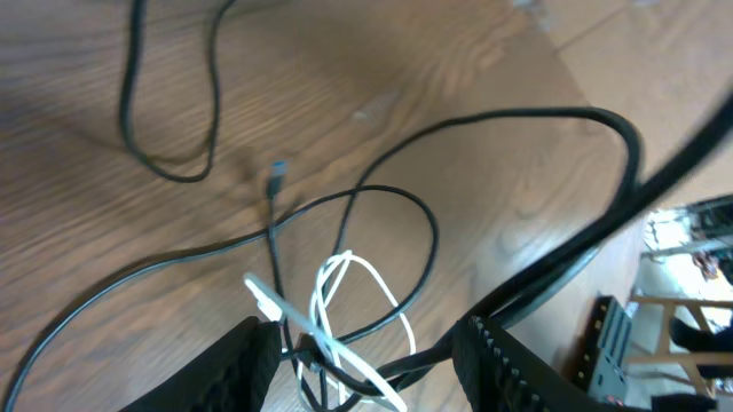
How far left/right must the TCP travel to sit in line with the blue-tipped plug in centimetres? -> Left: 8.4 cm
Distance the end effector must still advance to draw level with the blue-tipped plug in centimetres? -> 25.6 cm
